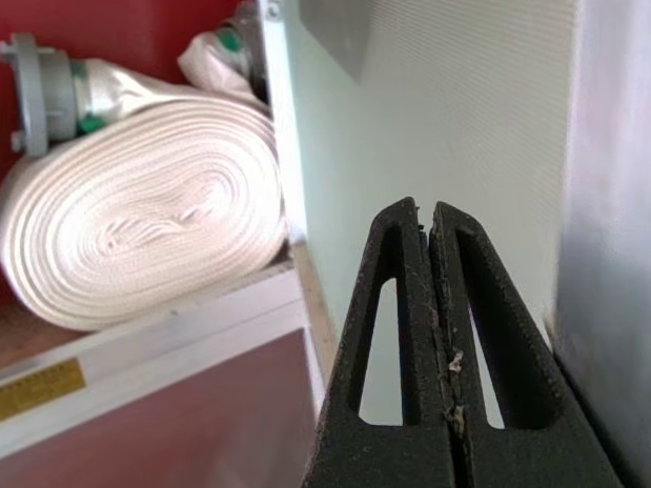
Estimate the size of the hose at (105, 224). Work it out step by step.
Real size ≈ 26.8 cm
Edges: (1, 264), (276, 160)
Size in pixels = sqrt((276 - 1)^2 + (264 - 160)^2) = 294 px
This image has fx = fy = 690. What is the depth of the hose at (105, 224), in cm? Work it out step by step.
Distance = focal length * real size / size in pixels = 690 * 26.8 / 294 = 62.9 cm
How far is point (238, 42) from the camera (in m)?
0.691
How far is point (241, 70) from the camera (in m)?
0.688
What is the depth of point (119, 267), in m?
0.650
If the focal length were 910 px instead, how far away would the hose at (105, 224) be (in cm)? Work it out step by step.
Distance = focal length * real size / size in pixels = 910 * 26.8 / 294 = 83.0 cm
